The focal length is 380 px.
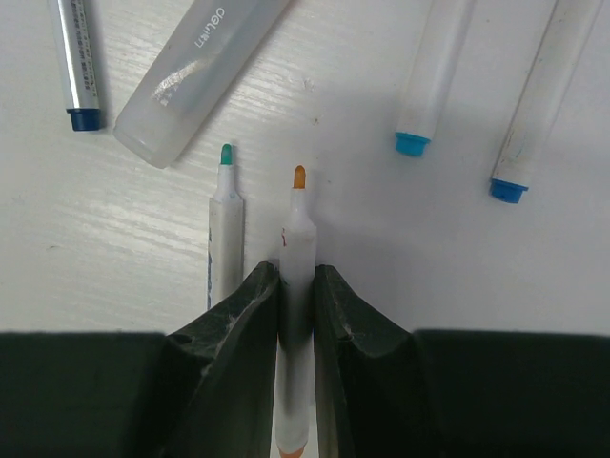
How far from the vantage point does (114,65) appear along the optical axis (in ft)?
0.433

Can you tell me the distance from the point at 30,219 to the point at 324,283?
120mm

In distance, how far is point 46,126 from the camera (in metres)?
0.137

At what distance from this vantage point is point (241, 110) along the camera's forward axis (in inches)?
5.34

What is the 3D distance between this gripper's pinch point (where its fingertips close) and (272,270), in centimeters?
2.0

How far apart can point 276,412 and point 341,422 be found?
0.323ft

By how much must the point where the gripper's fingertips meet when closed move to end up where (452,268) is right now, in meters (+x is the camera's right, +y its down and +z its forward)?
(0.063, -0.001, 0.002)

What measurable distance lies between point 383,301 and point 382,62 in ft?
0.303

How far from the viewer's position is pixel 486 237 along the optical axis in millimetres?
148

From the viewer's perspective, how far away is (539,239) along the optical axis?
0.148m

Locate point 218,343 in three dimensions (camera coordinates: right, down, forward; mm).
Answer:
(-16, 22, 71)

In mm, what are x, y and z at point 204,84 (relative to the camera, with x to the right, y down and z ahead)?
(-32, -47, 123)

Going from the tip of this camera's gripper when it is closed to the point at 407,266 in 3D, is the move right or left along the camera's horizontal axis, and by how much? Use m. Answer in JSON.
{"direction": "right", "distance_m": 0.045}

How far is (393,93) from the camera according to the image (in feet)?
0.443

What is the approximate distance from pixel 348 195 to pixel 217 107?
0.190 feet

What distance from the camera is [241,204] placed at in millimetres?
143

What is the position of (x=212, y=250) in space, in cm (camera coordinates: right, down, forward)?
(-3.5, 0.9, 14.5)

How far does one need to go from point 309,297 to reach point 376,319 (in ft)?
0.171

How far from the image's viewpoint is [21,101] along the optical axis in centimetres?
13.5

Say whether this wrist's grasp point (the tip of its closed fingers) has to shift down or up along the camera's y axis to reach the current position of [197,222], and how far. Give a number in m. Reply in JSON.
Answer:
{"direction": "up", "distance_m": 0.020}

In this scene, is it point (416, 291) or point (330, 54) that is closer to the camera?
point (330, 54)

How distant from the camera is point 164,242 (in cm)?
14.8

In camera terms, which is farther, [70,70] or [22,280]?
[22,280]
